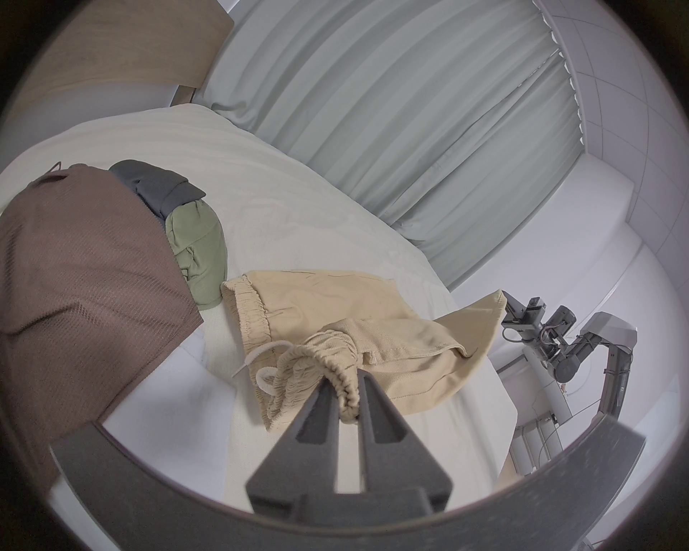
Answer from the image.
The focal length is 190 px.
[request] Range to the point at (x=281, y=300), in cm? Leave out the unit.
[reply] 20
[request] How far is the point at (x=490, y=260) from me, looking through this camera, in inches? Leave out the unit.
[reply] 70
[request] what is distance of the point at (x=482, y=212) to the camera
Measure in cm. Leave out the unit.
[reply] 138
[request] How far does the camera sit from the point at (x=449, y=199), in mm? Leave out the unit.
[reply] 1259
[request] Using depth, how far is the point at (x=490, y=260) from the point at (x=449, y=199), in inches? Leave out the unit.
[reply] 42
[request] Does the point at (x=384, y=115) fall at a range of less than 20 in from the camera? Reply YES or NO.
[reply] NO
